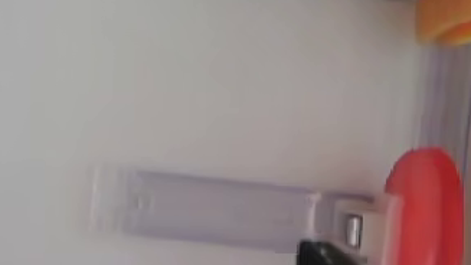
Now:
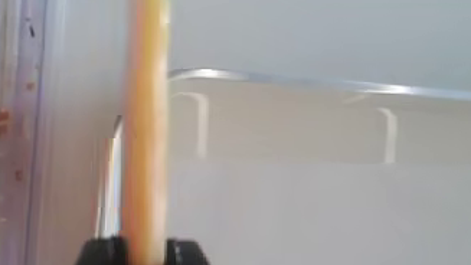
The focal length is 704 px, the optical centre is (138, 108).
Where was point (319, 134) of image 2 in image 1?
out of view
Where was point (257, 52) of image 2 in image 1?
out of view
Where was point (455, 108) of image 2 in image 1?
out of view
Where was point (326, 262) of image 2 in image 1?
out of view
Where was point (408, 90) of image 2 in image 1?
out of view
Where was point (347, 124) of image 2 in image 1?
out of view
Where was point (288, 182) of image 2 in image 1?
out of view
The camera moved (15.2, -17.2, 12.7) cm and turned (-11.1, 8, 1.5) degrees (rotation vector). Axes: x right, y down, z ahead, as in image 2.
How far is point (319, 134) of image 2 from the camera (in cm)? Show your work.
Same point in image 1: out of view, so can't triangulate
Depth by eye ≈ 25.6 cm
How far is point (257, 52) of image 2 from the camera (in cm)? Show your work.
Same point in image 1: out of view, so can't triangulate
Depth by eye ≈ 24.6 cm
